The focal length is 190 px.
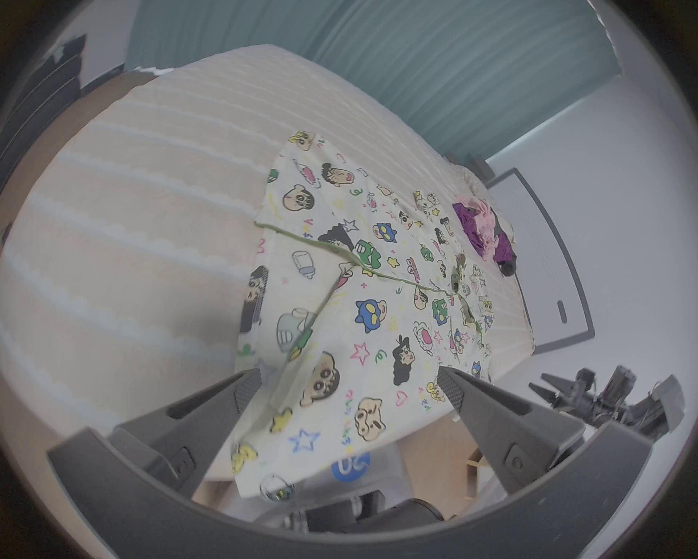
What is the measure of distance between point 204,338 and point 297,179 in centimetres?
23.0

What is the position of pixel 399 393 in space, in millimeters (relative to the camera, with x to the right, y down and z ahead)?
(66, 147, 214)

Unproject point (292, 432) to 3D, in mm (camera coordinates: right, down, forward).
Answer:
(-49, 138, 136)

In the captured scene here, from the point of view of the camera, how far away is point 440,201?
24.24 inches

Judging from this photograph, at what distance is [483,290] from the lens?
49.8 cm

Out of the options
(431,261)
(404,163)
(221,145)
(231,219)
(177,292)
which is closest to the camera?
(177,292)

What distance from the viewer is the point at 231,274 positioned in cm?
16.2

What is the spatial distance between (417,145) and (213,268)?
42.53 inches

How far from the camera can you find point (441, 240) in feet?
1.52

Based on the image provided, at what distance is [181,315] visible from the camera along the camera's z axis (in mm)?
124

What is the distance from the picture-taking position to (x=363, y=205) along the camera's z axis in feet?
0.95

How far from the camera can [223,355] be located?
0.438 feet

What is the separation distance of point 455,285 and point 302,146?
1.438 feet

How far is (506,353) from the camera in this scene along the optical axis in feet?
1.74

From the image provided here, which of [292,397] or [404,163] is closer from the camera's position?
[292,397]

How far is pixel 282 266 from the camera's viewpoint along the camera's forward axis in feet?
0.64

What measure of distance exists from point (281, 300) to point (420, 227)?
0.36 meters

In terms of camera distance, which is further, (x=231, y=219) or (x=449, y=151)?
(x=449, y=151)

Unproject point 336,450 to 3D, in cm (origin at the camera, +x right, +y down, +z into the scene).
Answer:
(-1.1, 17.2, 14.9)

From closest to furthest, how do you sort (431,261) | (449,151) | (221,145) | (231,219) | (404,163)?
(231,219)
(221,145)
(431,261)
(404,163)
(449,151)

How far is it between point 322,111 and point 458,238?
1.858 ft

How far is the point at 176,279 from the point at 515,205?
1.94m

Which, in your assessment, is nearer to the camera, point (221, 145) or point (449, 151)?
point (221, 145)
